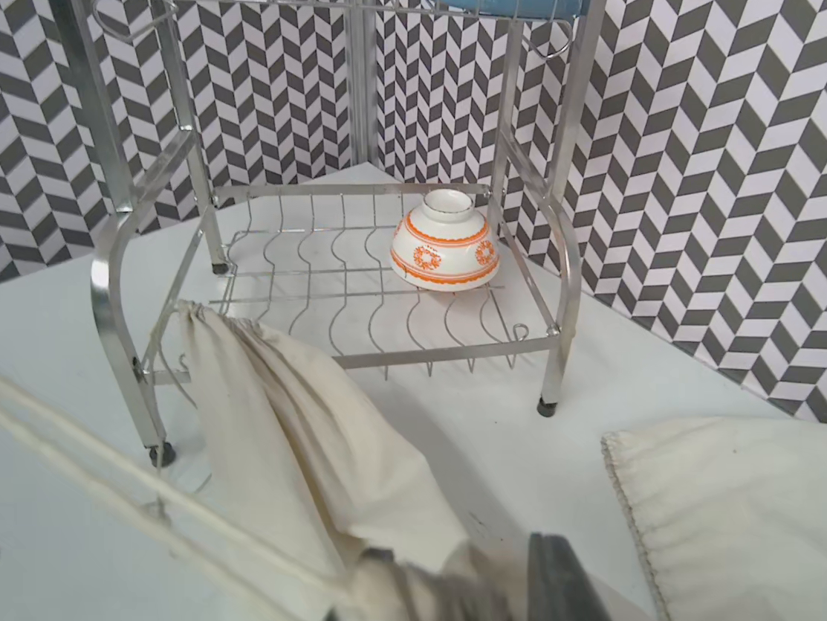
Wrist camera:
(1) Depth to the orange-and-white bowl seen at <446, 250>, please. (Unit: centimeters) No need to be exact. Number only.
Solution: 47
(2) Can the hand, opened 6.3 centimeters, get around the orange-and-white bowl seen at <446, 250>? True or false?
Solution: false
